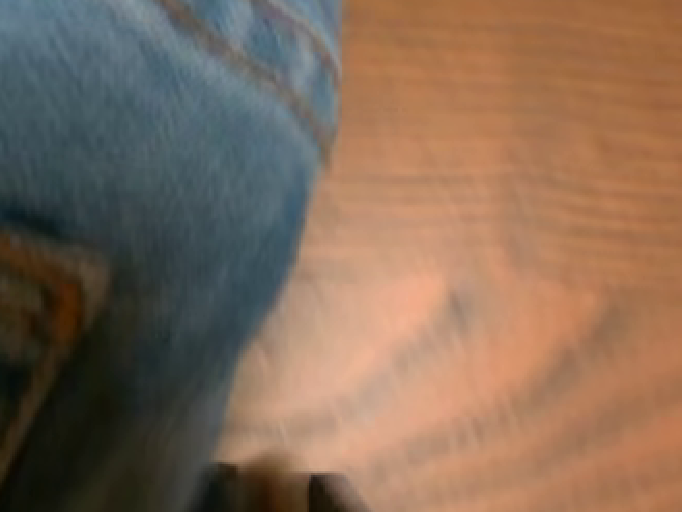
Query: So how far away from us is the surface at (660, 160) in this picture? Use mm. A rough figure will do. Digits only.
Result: 139
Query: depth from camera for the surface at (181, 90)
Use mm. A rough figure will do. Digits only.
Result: 110
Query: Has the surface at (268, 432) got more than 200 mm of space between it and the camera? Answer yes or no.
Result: no
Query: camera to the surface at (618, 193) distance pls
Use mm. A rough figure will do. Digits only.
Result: 135
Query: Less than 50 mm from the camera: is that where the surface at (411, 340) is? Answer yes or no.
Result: no
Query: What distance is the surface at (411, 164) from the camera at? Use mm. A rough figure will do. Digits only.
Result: 126
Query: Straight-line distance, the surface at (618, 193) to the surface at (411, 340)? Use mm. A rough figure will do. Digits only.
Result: 51
